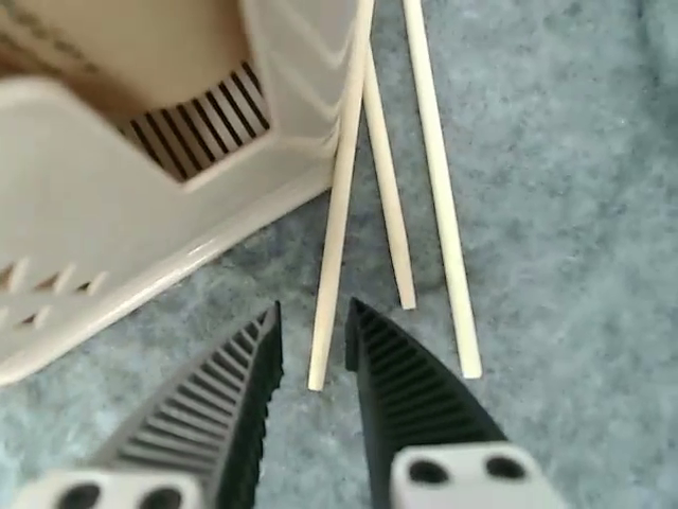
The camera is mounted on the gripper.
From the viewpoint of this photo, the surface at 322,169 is 15.6 centimeters away.
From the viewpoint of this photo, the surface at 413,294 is 14.9 centimeters away.
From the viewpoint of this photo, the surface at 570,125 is 16.2 centimeters away.
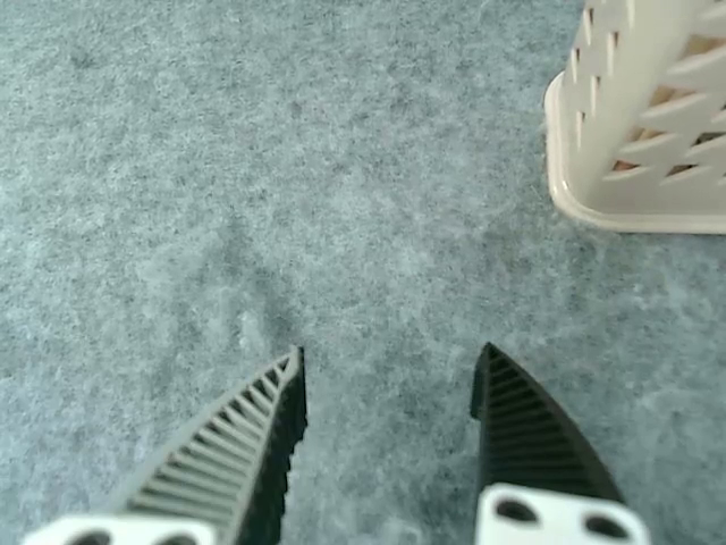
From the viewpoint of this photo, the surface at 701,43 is 11.1 centimeters away.
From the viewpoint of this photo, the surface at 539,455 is 8.9 centimeters away.
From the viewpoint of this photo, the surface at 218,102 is 22.5 centimeters away.
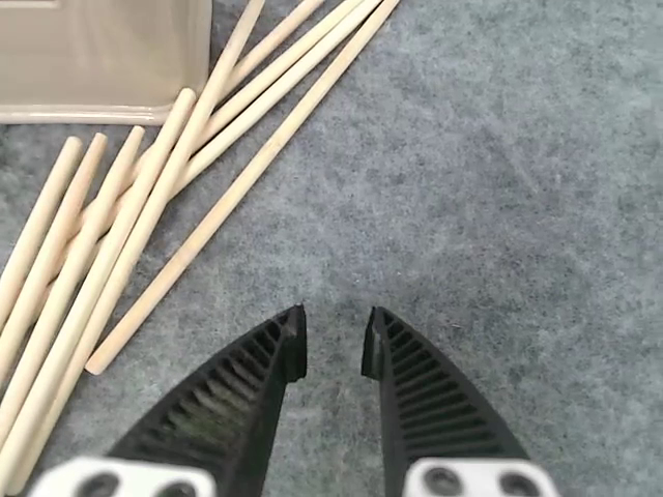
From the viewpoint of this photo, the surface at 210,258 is 16.6 centimeters away.
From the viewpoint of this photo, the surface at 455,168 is 18.3 centimeters away.
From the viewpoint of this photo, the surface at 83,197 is 16.4 centimeters away.
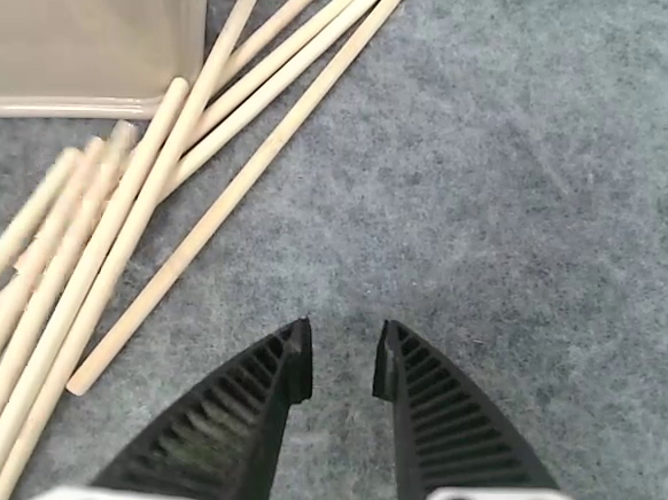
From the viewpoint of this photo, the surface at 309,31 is 19.5 centimeters away.
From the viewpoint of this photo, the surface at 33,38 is 14.9 centimeters away.
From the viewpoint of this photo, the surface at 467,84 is 19.2 centimeters away.
